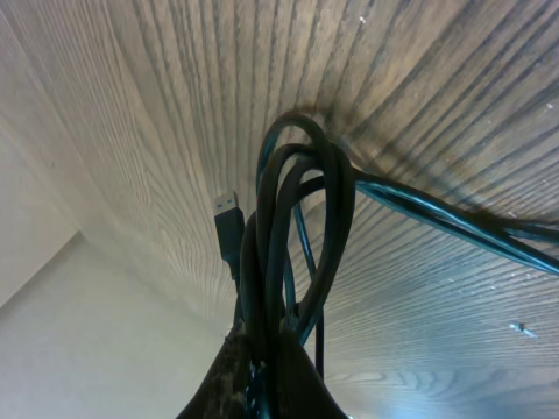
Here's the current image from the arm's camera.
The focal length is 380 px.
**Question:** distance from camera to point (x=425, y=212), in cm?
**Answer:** Its depth is about 15.5 cm.

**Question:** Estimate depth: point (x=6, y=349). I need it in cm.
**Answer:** Looks like 71.6 cm.

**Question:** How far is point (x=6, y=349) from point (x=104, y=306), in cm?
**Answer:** I get 18.5 cm.

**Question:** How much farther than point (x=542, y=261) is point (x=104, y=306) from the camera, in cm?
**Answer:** Point (x=104, y=306) sits 65.3 cm further back.

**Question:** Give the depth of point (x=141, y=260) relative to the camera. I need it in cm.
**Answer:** It's roughly 65.3 cm from the lens.

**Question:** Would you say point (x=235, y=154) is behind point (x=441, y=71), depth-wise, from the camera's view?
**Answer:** Yes.

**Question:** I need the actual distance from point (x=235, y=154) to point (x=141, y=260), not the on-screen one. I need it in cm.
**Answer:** About 51.0 cm apart.

